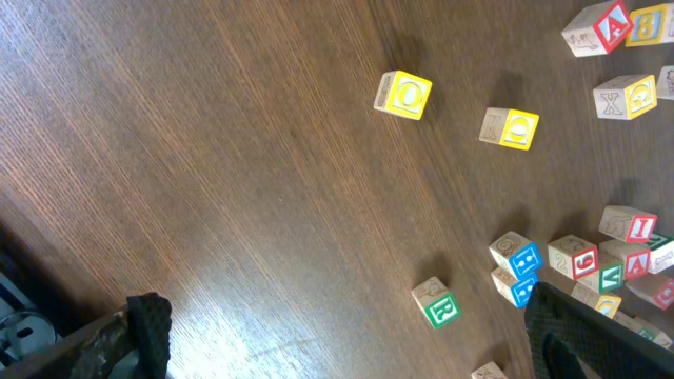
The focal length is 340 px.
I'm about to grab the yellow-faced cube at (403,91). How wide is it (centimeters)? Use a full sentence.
From the image, the width of the yellow-faced cube at (403,91) is estimated at 3.8 centimetres.
